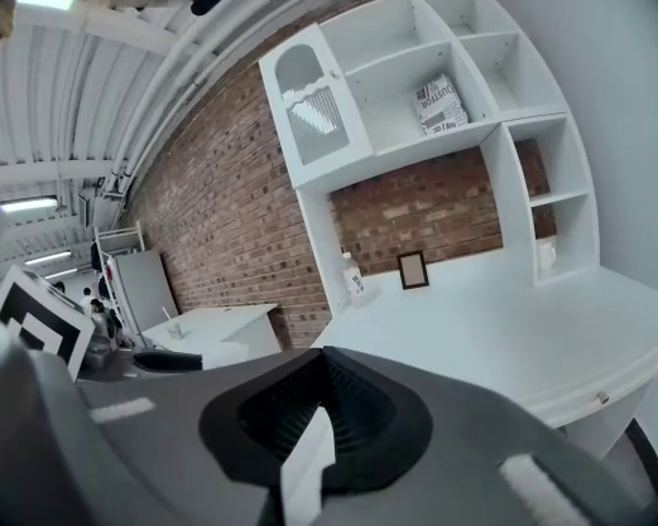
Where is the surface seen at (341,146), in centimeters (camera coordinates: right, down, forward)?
(4.2, -36.2, 53.4)

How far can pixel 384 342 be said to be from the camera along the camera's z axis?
1.558 ft

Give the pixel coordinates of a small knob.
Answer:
(604, 399)

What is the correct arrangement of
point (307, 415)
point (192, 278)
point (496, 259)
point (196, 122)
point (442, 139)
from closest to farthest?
point (307, 415), point (442, 139), point (496, 259), point (196, 122), point (192, 278)

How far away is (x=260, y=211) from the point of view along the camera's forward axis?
3.576 ft

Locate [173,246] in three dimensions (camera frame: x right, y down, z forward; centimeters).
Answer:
(-160.7, -15.4, 162.9)

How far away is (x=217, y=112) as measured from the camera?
3.424 feet

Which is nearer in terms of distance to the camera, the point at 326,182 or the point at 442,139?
the point at 442,139

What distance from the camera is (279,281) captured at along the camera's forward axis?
116.1 cm

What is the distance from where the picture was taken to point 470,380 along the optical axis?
0.27m

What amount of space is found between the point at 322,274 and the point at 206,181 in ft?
4.09

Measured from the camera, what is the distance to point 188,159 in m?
1.26

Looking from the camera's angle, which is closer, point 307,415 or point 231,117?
point 307,415

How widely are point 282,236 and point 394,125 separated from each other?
2.626 ft

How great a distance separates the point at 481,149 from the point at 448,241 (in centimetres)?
39.6

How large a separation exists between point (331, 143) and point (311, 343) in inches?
44.09

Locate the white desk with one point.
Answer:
[523,339]

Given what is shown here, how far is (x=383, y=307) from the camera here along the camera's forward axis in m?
0.69

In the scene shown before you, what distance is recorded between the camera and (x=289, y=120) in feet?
1.86
